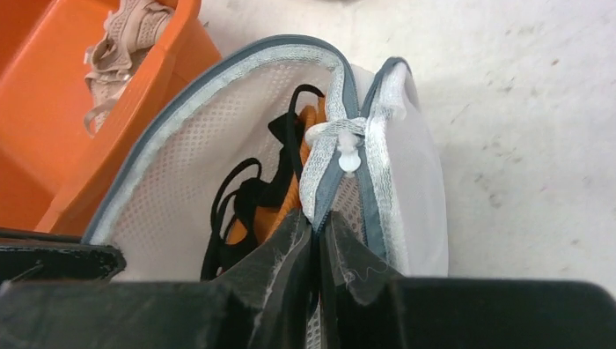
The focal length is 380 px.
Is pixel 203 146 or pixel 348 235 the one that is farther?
pixel 203 146

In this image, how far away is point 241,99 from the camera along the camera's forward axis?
8.14 inches

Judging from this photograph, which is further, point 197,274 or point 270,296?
point 197,274

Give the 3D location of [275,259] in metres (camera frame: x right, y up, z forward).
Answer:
(-0.008, -0.020, 0.093)

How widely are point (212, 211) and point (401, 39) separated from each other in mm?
230

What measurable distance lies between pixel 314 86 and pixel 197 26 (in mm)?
177

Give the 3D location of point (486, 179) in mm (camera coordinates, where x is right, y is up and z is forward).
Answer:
(137, -4, 287)

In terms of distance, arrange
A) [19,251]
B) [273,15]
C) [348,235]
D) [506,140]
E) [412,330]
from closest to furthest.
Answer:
[412,330] < [348,235] < [19,251] < [506,140] < [273,15]

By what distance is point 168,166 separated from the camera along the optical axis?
0.224 metres

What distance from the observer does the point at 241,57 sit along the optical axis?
0.641 feet

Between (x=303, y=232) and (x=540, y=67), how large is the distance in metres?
0.276

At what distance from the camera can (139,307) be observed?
1.30 inches

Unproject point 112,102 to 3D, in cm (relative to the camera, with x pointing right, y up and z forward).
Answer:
(-19.3, 7.1, 38.2)

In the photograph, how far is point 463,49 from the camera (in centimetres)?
32.1

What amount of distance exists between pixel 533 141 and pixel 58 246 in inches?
12.35

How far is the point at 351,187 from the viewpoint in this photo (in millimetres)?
135

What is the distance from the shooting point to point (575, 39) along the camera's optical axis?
29.2 centimetres

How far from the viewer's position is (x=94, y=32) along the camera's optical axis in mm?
477

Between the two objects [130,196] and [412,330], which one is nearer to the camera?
[412,330]

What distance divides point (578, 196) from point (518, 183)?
0.130 feet

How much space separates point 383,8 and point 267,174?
226mm

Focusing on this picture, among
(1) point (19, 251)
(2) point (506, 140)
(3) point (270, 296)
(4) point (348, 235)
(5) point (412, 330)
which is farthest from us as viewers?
(2) point (506, 140)

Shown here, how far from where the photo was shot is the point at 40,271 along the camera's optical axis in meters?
0.185
